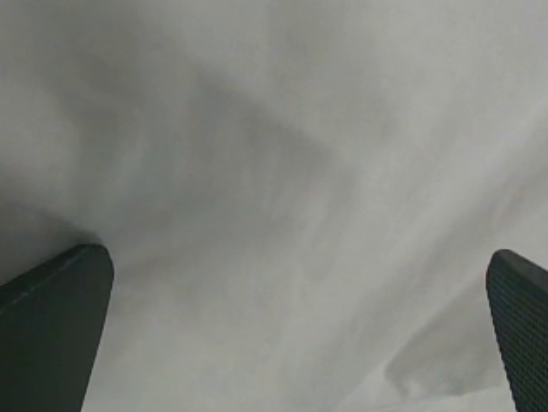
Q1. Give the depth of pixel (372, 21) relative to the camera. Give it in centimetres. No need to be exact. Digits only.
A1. 16

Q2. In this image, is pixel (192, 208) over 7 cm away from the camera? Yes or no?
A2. yes

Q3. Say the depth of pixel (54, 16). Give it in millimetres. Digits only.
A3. 118

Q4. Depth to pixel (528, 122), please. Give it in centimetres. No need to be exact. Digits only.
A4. 21

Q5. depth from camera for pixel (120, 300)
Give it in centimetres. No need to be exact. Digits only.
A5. 16

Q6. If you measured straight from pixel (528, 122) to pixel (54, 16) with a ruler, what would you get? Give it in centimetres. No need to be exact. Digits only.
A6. 15

